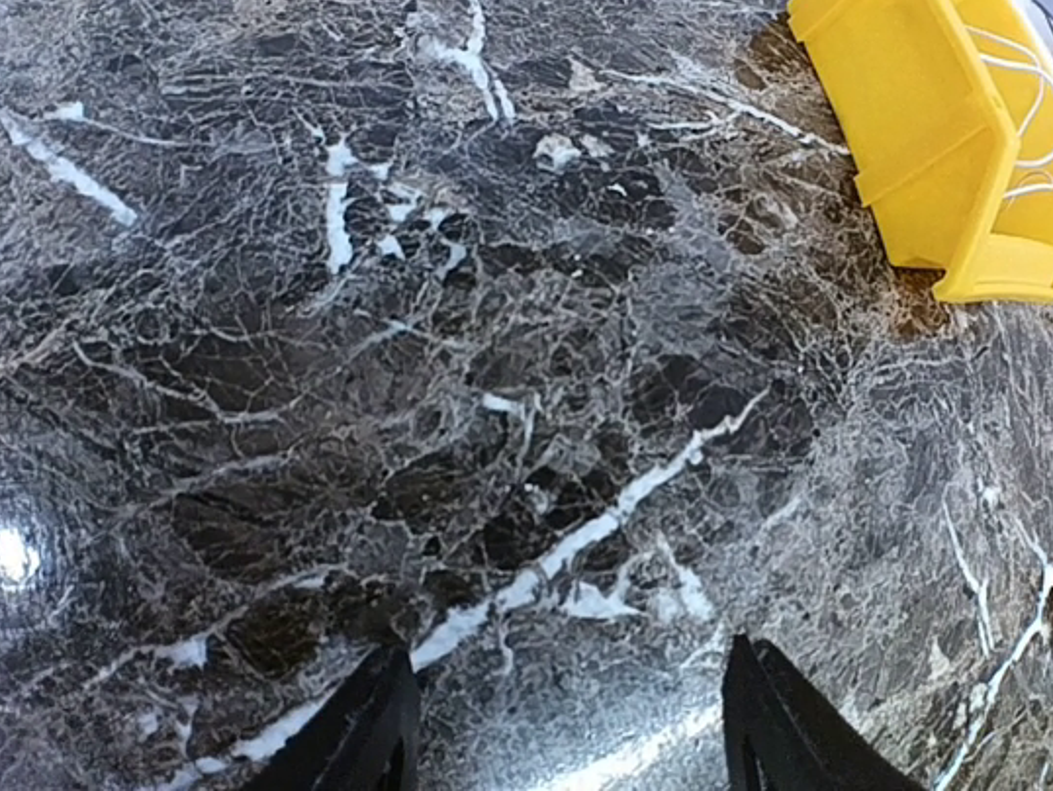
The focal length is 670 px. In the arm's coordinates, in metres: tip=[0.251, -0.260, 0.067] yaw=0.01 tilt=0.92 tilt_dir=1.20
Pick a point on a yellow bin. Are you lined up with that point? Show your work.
Yellow bin: pixel (883, 18)
Spot straight below the gripper: (466, 654)
Offset right in the picture ≈ 0.151 m
Offset up in the picture ≈ 0.223 m
Picture right, in the arm's axes = (cos(yaw), sin(yaw)) = (cos(0.01), sin(0.01)) = (1.000, 0.010)
Picture up, in the arm's axes = (-sin(yaw), cos(yaw)) = (-0.010, 1.000)
Move = offset right × picture right + offset up × picture up = 0.151 × (1.000, 0.010) + 0.223 × (-0.010, 1.000) = (0.149, 0.225) m
New position = tip + move = (0.251, -0.260) + (0.149, 0.225) = (0.400, -0.035) m
Distance to move = √(0.149² + 0.225²) = 0.270 m
Lined up (within 0.02 m)? 0.270 ≥ 0.02, so no
